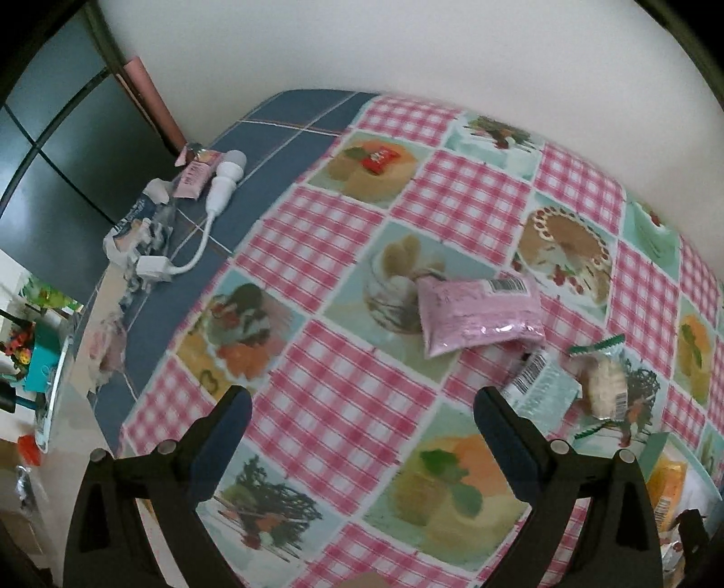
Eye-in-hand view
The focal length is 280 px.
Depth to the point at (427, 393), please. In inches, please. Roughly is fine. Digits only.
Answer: 8
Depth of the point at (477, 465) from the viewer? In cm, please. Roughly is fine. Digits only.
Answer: 17
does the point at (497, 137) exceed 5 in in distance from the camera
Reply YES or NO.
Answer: YES
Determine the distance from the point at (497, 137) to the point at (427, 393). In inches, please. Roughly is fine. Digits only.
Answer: 12
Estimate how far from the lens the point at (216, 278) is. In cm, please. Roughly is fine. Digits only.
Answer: 28
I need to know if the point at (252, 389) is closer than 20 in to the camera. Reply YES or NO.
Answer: YES
